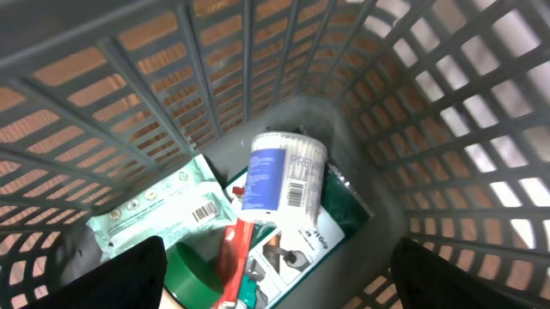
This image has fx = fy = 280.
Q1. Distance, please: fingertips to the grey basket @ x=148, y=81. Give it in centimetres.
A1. The distance from the fingertips to the grey basket @ x=148, y=81 is 11.8 centimetres.

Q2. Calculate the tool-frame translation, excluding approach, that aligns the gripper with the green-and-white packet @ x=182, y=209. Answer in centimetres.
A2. The in-plane displacement from the gripper axis to the green-and-white packet @ x=182, y=209 amounts to 9.7 centimetres to the left and 10.5 centimetres down.

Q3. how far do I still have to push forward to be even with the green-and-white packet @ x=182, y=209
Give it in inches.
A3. The along-axis distance from the fingertips to the green-and-white packet @ x=182, y=209 works out to 6.4 inches.

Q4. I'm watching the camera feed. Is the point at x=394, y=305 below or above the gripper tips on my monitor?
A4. In the photo, the point at x=394, y=305 is below the gripper tips.

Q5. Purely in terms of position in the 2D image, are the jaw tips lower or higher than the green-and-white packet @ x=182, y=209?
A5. In the 2D image, the jaw tips appear lower than the green-and-white packet @ x=182, y=209.

